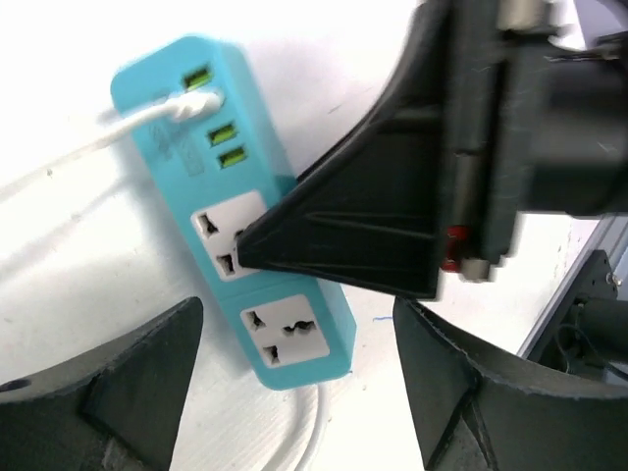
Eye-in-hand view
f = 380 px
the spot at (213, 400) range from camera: 0.192 metres
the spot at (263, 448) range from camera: 0.207 metres
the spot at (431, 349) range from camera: 0.102 metres
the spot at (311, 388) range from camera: 0.226 metres
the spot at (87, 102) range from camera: 0.165 metres
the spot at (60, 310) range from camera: 0.158 metres
